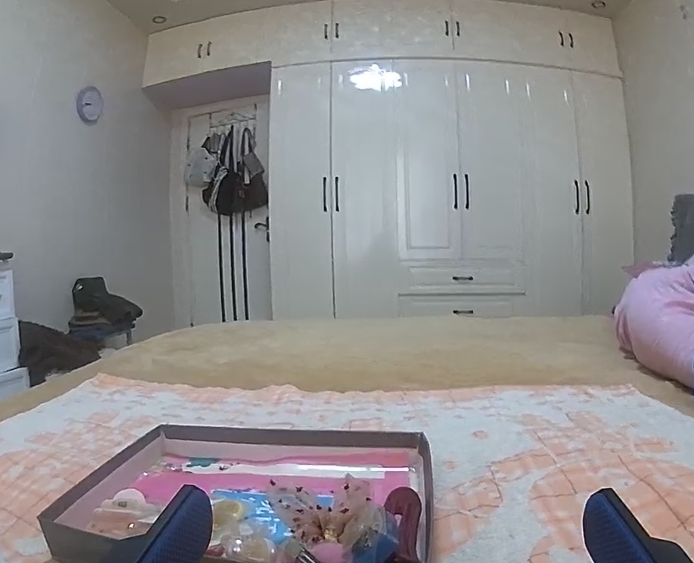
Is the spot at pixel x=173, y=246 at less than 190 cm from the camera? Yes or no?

no

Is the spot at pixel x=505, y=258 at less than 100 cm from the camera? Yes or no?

no

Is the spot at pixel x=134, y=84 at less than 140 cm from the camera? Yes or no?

no

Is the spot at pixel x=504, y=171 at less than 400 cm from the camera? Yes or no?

yes

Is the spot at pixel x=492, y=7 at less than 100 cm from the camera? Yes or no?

no

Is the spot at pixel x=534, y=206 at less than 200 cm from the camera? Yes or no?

no

